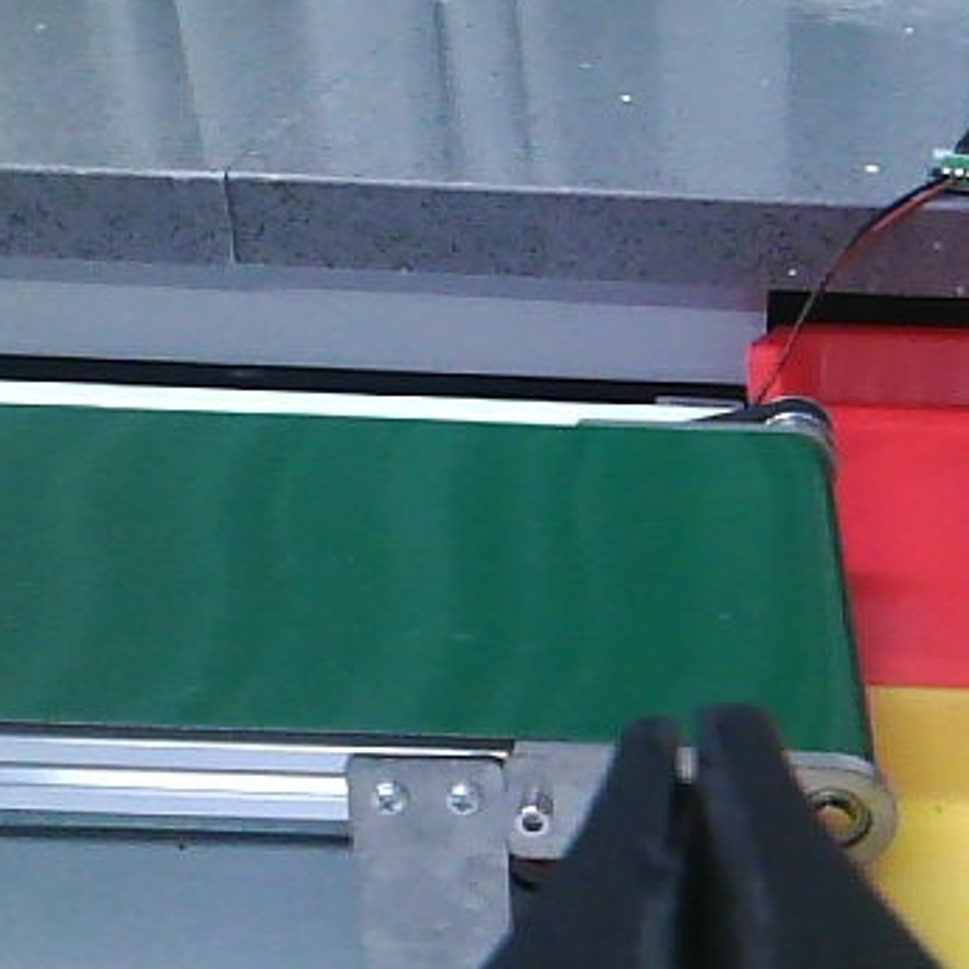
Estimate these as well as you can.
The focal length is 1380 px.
Query: Which of left or right would make the claim 'the green conveyor belt at column 1, row 563 isn't on the gripper's ___' the truth, judging by the camera view? Return JSON.
Result: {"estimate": "right"}
Query: Which direction, right or left, in the camera's frame, would you tell someone to slide the gripper so it sits level with the green conveyor belt at column 1, row 563 side to side? Return JSON.
Result: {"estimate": "left"}
